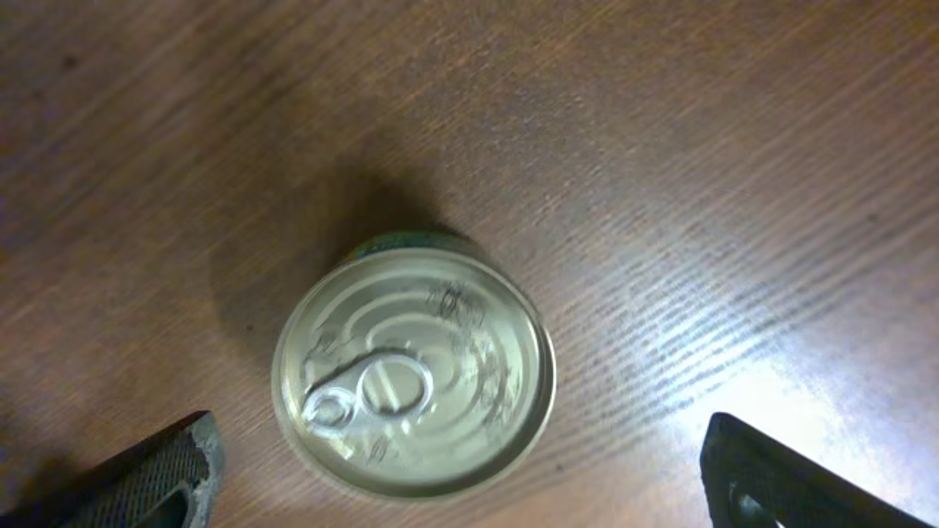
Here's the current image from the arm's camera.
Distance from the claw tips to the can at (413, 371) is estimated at 0.037 meters.
